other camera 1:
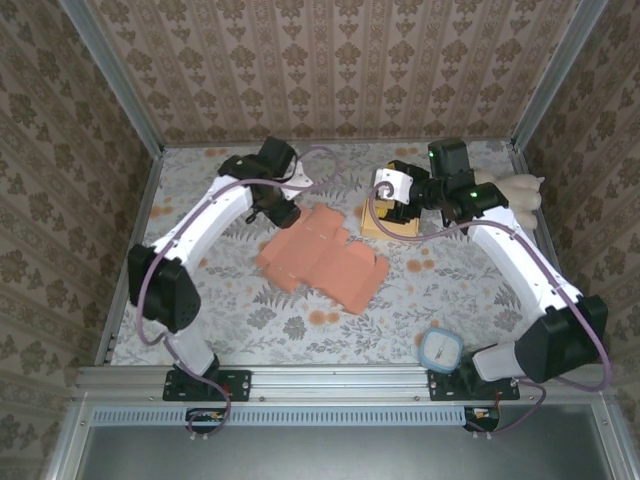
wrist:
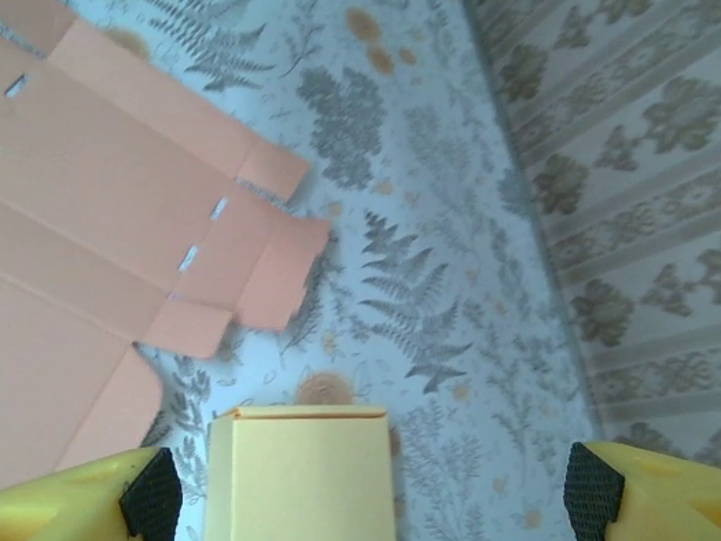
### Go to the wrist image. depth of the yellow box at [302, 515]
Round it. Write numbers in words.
Thirty centimetres

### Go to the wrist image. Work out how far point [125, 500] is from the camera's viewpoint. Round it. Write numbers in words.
Seven centimetres

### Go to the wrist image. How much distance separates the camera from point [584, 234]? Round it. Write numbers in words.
Fifty-four centimetres

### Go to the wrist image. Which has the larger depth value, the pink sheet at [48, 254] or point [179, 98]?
Point [179, 98]

